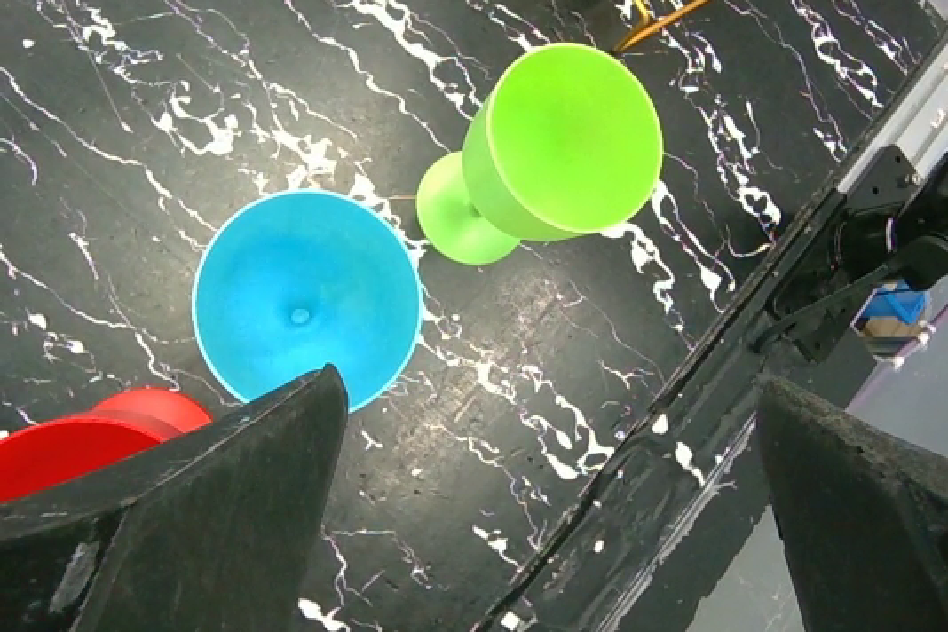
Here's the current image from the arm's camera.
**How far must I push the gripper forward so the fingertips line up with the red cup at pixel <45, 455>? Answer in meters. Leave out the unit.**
0.027

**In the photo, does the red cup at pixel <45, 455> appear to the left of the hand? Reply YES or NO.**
YES

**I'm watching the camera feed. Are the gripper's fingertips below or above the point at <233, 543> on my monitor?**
above

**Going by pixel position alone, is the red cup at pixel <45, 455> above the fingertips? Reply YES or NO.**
NO

